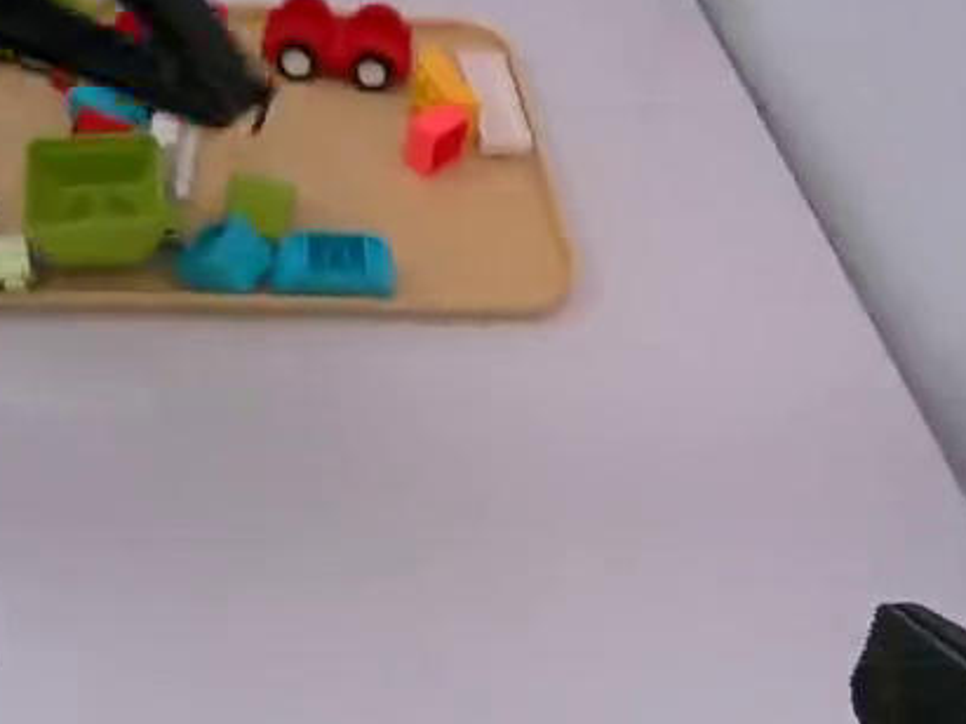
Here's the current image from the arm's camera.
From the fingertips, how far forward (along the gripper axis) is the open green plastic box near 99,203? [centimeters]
About 37.8 cm
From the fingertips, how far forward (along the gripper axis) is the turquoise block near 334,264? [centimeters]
About 35.9 cm
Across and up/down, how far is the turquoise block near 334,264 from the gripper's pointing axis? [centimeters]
Left: 4.4 cm, then down: 10.3 cm
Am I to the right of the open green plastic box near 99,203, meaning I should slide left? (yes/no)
Yes
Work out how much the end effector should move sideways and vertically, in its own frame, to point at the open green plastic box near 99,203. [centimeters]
Left: 16.5 cm, then down: 7.7 cm
